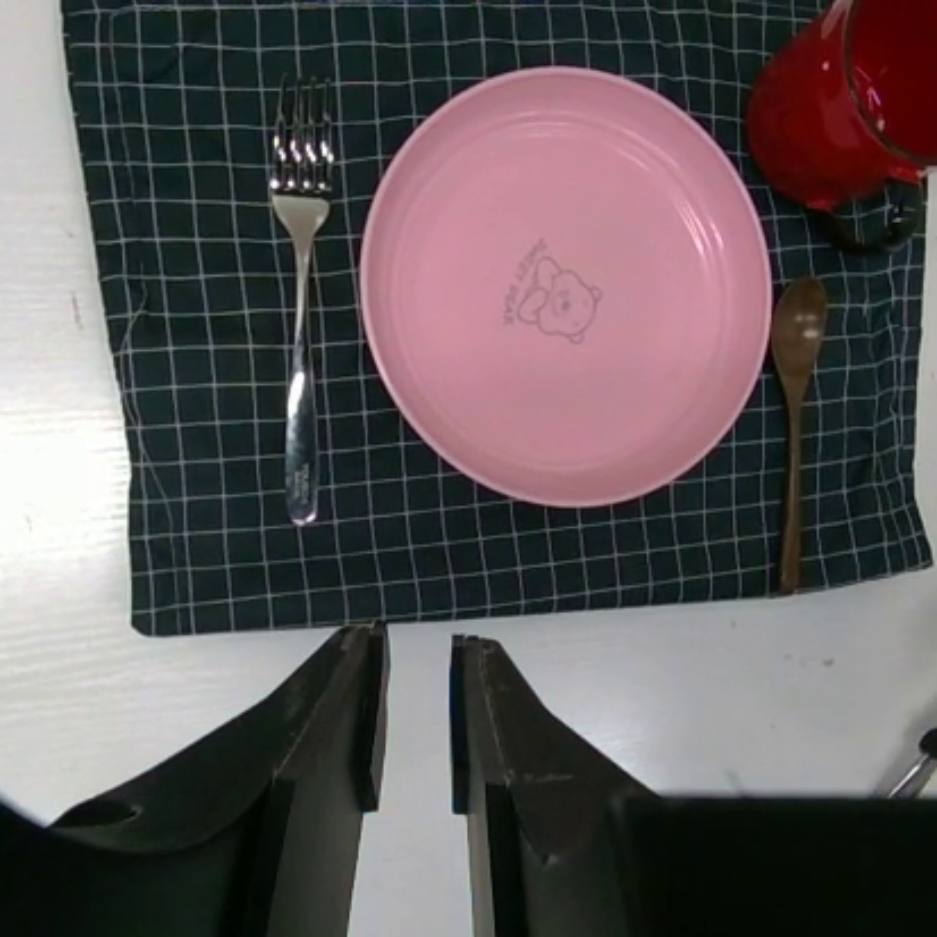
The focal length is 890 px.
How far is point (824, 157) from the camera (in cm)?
40.9
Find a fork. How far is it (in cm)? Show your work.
Position in the image: (300, 159)
Opposite edges: (285, 472), (305, 80)
Span in pixels = √((305 - 285)² + (472 - 80)²) = 393 px
Physical span ≈ 17.5 cm
Distance = focal length × physical span / span in pixels = 890 × 17.5 / 393 = 39.6 cm
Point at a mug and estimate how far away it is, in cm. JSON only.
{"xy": [890, 89], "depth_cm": 44.0}
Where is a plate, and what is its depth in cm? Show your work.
Position in the image: (568, 277)
Opposite edges: (566, 69), (566, 507)
Span in pixels = 507 - 69 = 438 px
Physical span ≈ 19.9 cm
Distance = focal length × physical span / span in pixels = 890 × 19.9 / 438 = 40.4 cm
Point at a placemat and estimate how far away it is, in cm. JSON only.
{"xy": [173, 80], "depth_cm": 38.3}
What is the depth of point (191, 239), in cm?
38.9
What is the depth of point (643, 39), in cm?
42.5
